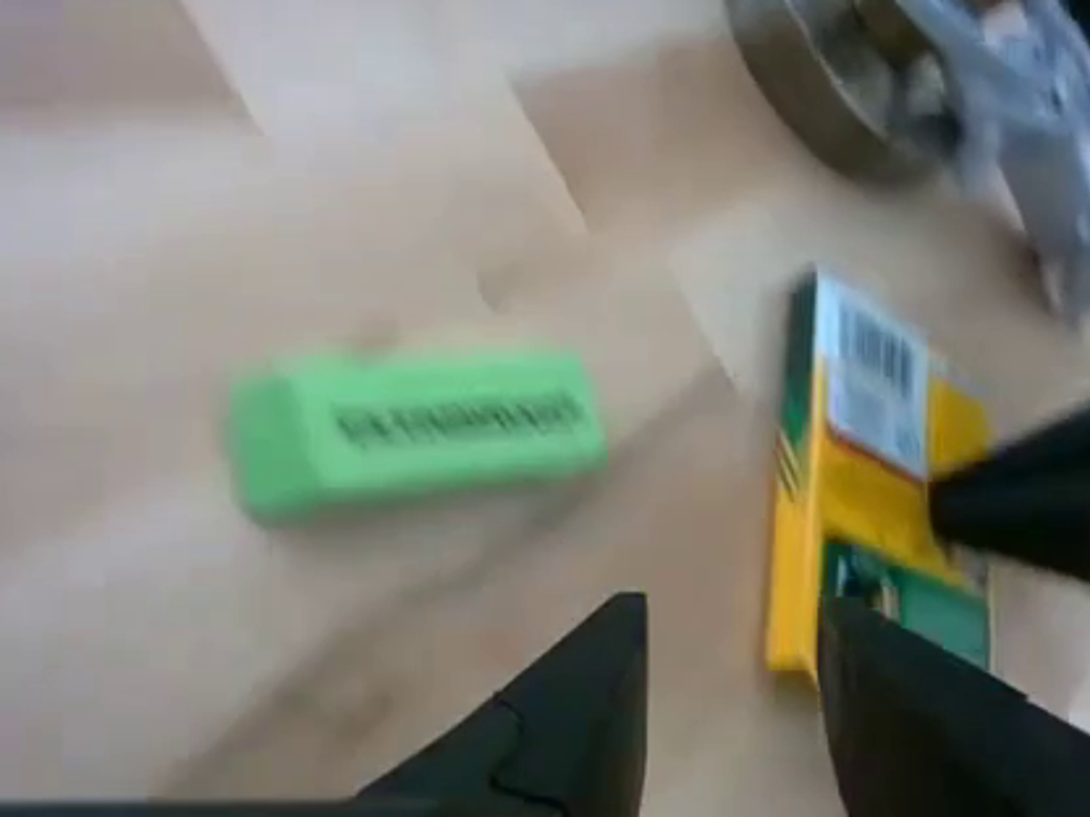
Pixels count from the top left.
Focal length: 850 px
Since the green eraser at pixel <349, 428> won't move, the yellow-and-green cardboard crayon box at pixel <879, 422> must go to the left in the image to meet it.
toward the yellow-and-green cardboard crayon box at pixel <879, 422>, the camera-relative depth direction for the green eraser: farther
